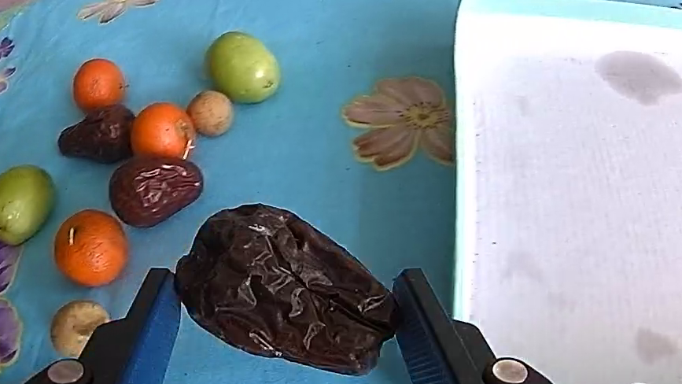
[request] Okay, and how long is the wrinkled dark-brown date-like fruit at pixel [264, 280]?
[reply] Estimated 5.3 cm.
[request] Set the gripper width for the wrinkled dark-brown date-like fruit at pixel [264, 280]: how wide is it?
[reply] roughly 3.3 cm
[request] distance from camera to the wrinkled dark-brown date-like fruit at pixel [264, 280]?
[reply] Estimated at 10.7 cm.
